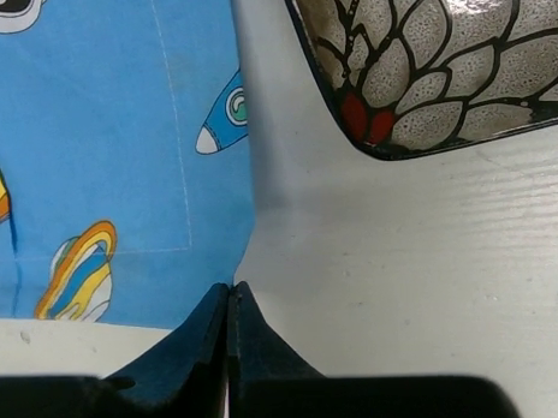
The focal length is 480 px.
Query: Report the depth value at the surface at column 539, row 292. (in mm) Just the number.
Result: 166
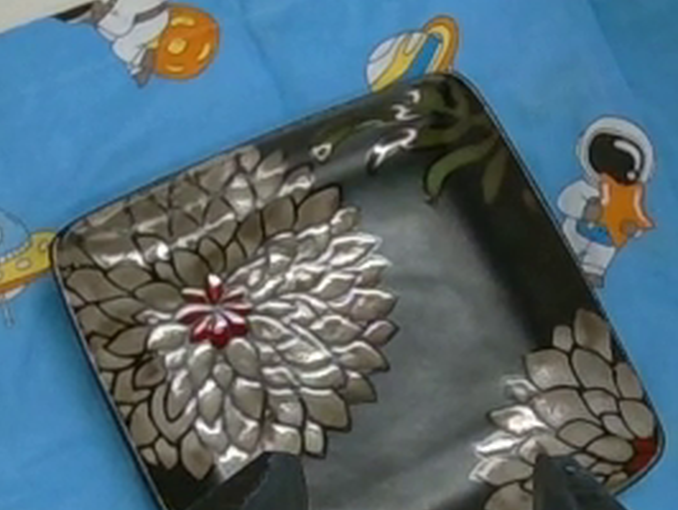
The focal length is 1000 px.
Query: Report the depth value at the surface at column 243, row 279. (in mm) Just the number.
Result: 413
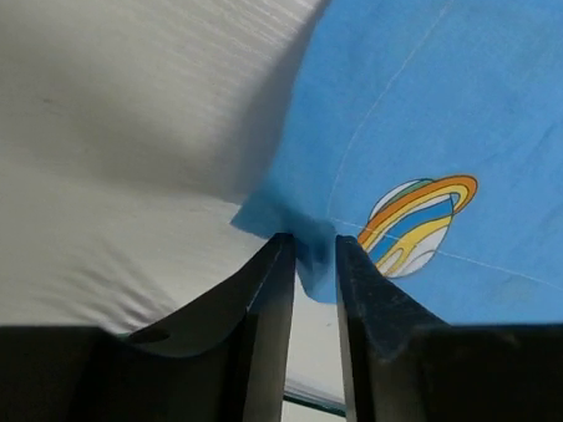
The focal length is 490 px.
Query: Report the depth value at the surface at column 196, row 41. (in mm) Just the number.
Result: 122
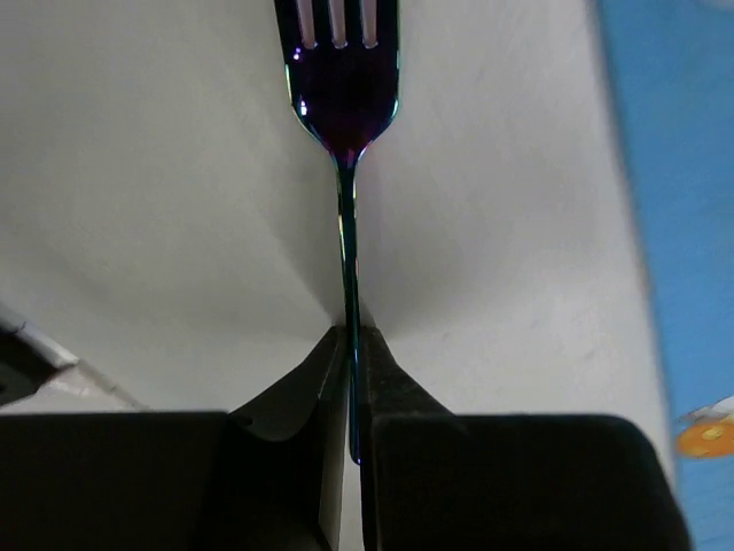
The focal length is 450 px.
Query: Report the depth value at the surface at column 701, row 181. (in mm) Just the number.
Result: 109
